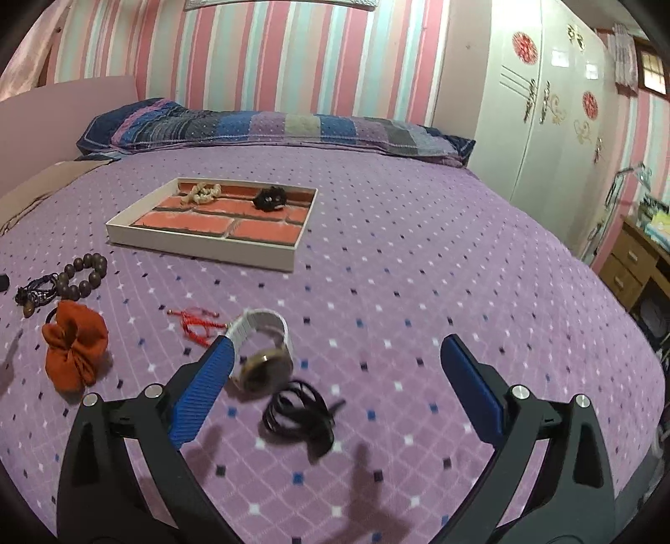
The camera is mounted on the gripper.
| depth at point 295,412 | 15 cm |
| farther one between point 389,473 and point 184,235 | point 184,235 |
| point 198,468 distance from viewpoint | 12 cm |
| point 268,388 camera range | 18 cm |
